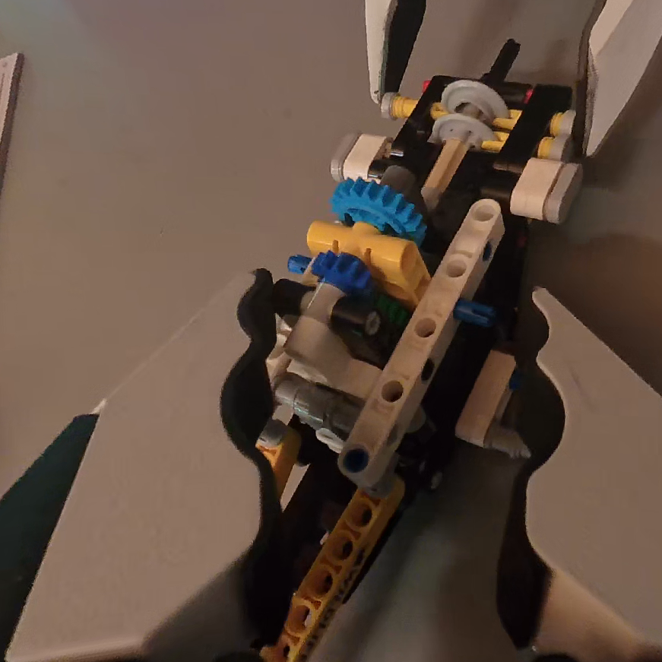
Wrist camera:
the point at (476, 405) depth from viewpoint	0.143 metres.
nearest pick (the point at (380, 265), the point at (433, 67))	The point at (380, 265).
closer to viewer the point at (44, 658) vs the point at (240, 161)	The point at (44, 658).
